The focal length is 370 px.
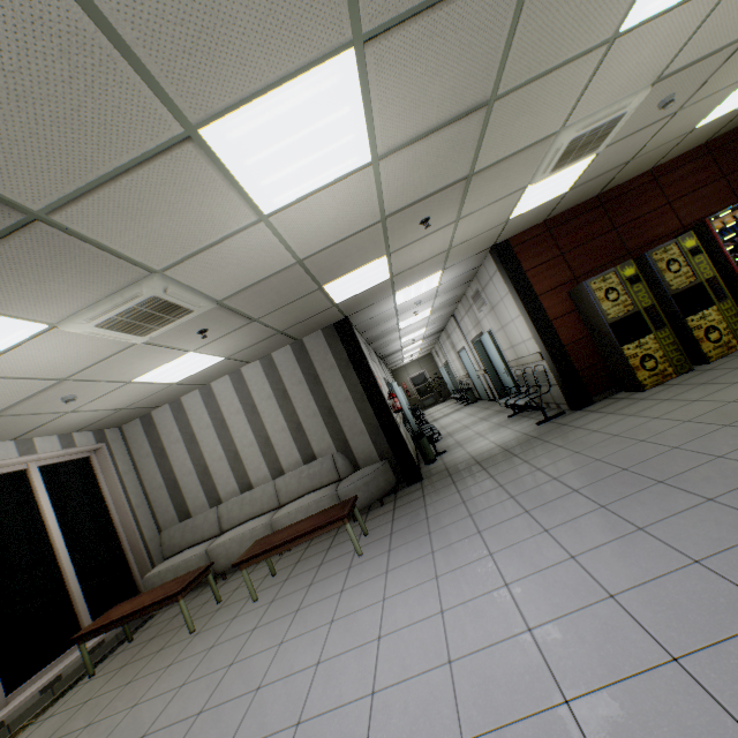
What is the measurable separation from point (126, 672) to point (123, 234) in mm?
4782

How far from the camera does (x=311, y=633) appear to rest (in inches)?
125

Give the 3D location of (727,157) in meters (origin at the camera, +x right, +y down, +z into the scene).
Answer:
(6.24, -3.69, 6.43)

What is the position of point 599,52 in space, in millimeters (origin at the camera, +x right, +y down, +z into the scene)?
(1791, -2465, 2873)

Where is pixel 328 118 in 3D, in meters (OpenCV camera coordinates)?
(-0.26, -1.57, 2.32)

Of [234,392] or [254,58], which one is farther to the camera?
[234,392]

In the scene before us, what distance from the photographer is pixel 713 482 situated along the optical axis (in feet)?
8.83

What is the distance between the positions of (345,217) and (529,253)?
449cm

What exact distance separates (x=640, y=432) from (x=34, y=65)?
18.1ft

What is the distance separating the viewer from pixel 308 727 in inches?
85.3

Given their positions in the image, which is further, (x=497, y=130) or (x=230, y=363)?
(x=230, y=363)

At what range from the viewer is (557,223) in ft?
21.9

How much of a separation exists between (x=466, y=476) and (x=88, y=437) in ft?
21.5

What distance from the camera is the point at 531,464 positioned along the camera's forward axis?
4.84 metres

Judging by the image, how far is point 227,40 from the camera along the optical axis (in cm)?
166

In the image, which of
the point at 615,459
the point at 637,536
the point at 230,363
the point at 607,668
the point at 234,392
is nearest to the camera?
the point at 607,668

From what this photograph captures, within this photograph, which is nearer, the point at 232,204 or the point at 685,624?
the point at 685,624

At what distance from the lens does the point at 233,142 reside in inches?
85.8

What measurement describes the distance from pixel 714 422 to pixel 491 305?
202 inches

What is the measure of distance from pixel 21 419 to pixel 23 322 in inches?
106

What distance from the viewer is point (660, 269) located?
18.7 feet

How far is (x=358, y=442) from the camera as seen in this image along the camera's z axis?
6.79 meters

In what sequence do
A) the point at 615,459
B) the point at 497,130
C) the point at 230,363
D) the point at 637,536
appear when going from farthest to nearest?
1. the point at 230,363
2. the point at 615,459
3. the point at 497,130
4. the point at 637,536
